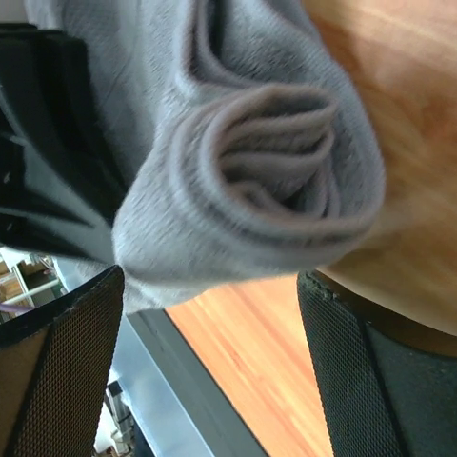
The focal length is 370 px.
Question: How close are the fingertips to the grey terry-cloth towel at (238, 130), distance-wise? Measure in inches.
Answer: 2.7 inches

